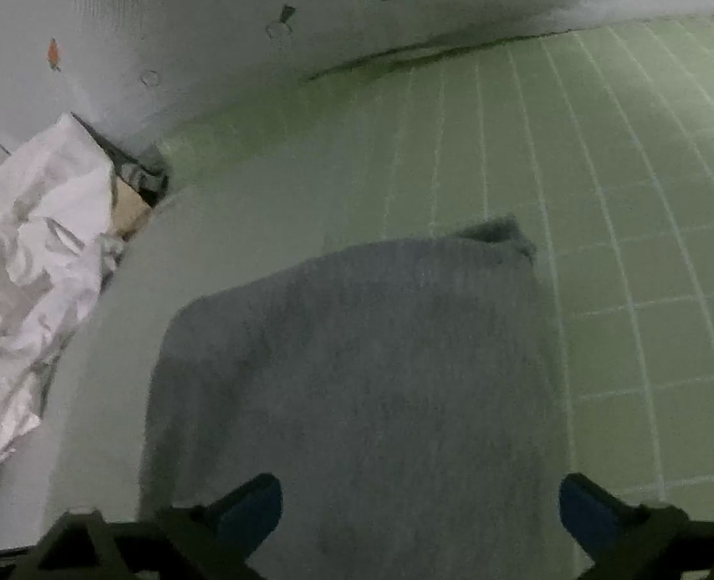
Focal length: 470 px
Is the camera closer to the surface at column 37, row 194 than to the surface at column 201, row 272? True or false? false
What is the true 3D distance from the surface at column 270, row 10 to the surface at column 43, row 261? about 45.9 cm
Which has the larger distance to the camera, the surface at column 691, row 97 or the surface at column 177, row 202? the surface at column 177, row 202
